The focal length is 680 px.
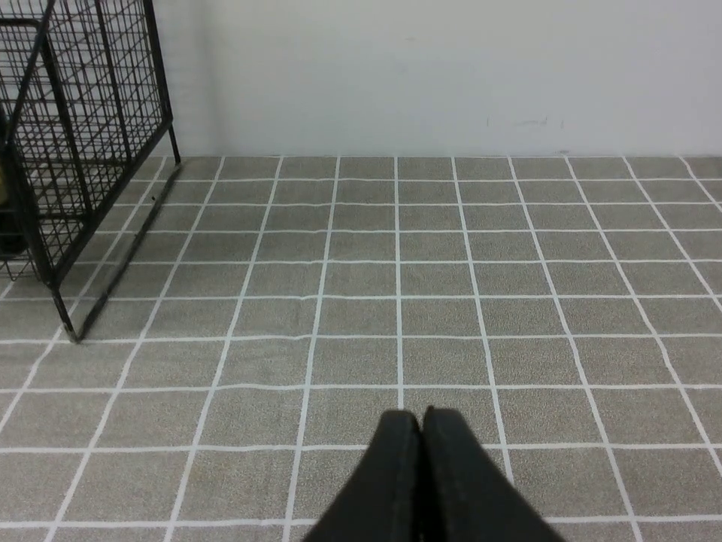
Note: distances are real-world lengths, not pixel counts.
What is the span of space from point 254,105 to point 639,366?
1.222ft

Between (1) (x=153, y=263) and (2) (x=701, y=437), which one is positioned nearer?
(2) (x=701, y=437)

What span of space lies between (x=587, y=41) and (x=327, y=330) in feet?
1.057

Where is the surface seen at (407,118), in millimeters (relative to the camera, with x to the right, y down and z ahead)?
(39, -129, 579)

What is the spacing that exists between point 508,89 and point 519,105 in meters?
0.017

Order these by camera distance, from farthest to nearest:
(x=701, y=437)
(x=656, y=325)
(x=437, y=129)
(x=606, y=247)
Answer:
(x=437, y=129) > (x=606, y=247) > (x=656, y=325) > (x=701, y=437)

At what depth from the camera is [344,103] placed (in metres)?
0.574

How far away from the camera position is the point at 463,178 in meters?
0.557

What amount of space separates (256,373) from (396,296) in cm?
10.3

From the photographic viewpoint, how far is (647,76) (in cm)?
54.8

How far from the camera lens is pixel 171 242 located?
1.603 feet

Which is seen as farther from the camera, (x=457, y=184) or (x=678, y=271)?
(x=457, y=184)

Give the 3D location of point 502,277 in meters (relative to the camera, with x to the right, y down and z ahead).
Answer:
(0.093, 0.004, 0.441)

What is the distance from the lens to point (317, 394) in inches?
14.15

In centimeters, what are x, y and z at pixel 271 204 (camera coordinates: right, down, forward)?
(-6.8, -5.1, 52.8)

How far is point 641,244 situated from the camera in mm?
468

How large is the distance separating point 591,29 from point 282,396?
37.8cm

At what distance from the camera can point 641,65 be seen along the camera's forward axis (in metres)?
0.544

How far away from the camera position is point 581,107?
56.6 centimetres

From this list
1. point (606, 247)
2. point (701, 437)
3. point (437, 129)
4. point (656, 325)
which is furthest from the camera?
point (437, 129)

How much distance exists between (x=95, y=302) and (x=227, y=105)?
223 mm

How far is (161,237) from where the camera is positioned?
1.617 feet

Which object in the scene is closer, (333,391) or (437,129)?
(333,391)
